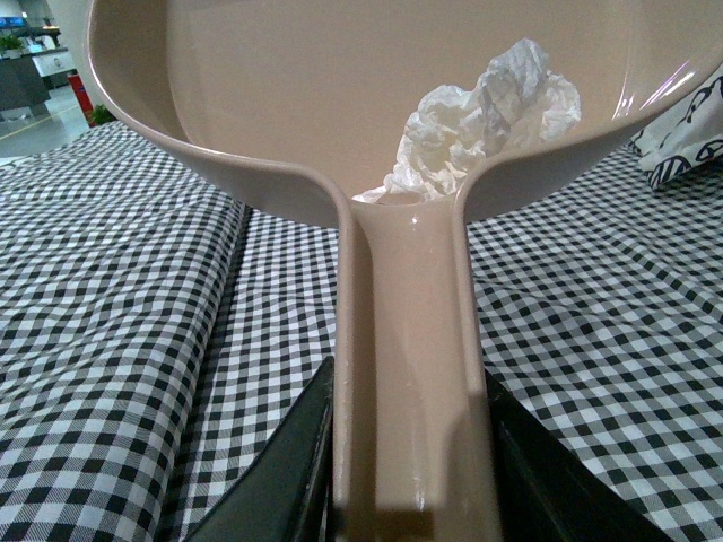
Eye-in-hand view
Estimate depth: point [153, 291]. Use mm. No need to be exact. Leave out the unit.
475

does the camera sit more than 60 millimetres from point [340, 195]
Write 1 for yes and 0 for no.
1

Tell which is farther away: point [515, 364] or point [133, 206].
point [133, 206]

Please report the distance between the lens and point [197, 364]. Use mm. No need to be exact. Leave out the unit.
427

